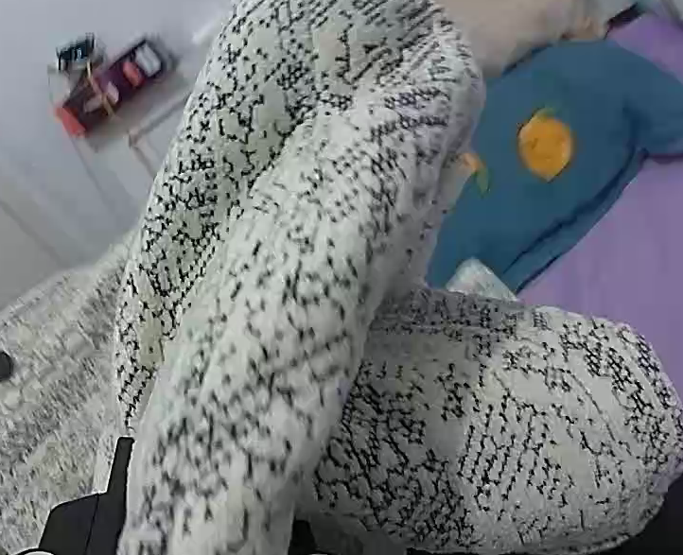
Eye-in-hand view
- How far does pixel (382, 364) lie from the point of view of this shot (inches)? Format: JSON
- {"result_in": 4.1}
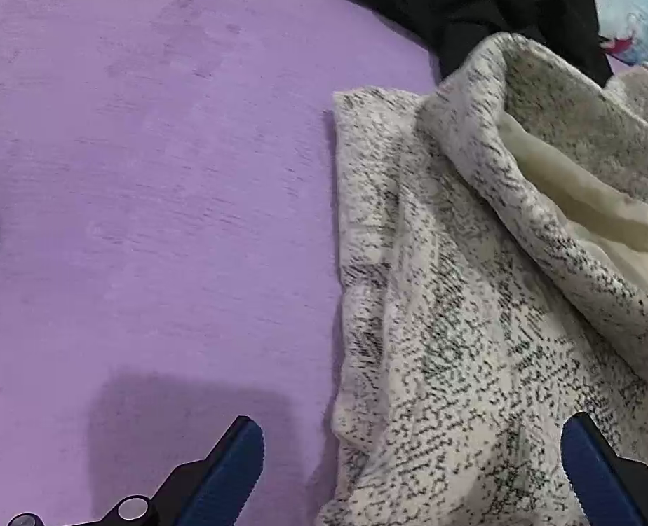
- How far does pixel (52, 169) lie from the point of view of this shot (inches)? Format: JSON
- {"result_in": 8.1}
